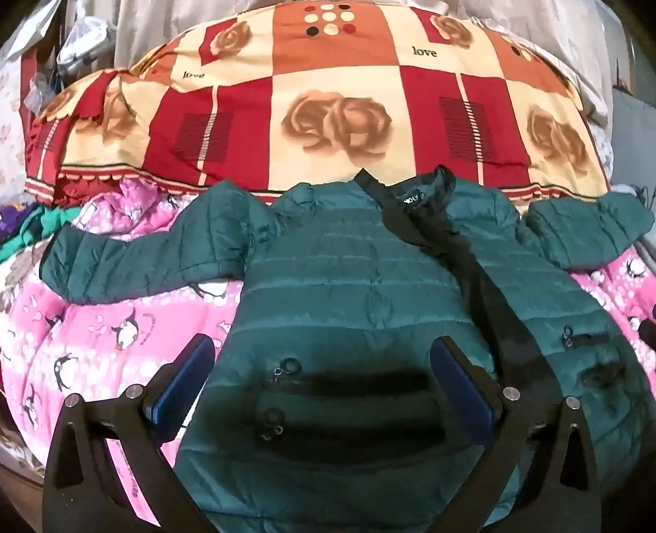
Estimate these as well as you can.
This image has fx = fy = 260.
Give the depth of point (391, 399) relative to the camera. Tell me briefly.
Looks like 146 mm.
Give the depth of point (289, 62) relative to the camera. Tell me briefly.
Looks like 418 mm.
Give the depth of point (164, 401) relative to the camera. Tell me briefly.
Looks like 62 mm.
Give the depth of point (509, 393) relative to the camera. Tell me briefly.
Looks like 63 mm.
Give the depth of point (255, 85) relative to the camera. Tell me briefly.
Looks like 437 mm.
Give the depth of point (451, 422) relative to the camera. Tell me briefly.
Looks like 125 mm.
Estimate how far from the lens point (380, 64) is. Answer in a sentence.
Point (380, 64) sits about 404 mm away.
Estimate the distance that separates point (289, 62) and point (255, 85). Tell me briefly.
88 mm
